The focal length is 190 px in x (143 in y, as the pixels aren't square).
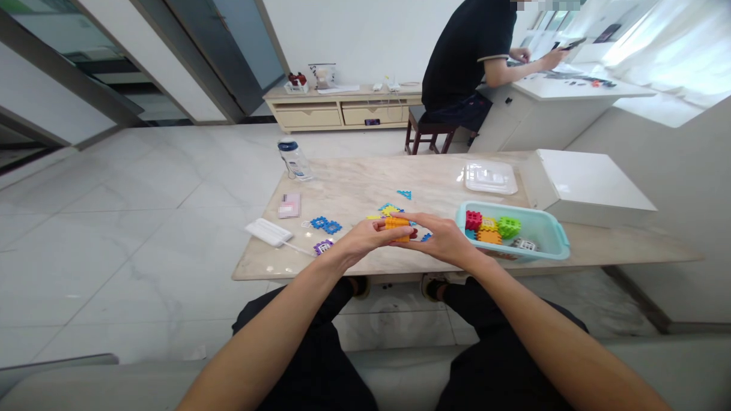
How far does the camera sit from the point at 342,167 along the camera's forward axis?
34.98 inches

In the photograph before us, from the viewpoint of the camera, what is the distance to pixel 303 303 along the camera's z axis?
10.87 inches

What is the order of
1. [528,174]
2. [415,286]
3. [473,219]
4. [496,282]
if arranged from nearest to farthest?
[496,282]
[473,219]
[528,174]
[415,286]

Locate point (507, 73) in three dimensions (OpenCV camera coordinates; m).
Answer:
(0.624, -0.769, 0.789)

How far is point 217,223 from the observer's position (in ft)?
4.191

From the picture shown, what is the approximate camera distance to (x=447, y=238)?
291 millimetres

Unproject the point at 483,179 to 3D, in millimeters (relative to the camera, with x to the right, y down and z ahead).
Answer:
(486, -144, 750)

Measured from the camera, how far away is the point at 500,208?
0.522m

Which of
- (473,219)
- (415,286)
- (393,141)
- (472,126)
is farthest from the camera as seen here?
(393,141)

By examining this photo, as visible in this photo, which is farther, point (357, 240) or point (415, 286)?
point (415, 286)

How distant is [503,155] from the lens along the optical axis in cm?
84.5

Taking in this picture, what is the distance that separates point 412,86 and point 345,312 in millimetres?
2158

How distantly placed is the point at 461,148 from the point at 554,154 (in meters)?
1.030

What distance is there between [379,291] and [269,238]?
61.8 centimetres

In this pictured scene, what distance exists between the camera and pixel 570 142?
0.933 m

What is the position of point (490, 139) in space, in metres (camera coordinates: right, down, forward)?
(0.742, -0.517, 1.073)

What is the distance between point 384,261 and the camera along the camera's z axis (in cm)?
53.8

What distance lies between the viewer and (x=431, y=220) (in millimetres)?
305

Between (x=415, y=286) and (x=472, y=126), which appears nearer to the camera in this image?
(x=415, y=286)

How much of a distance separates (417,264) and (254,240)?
511mm

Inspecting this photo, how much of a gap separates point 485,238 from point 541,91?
0.896 m

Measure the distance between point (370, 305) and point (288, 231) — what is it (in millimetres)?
615

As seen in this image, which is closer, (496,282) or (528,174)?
(496,282)
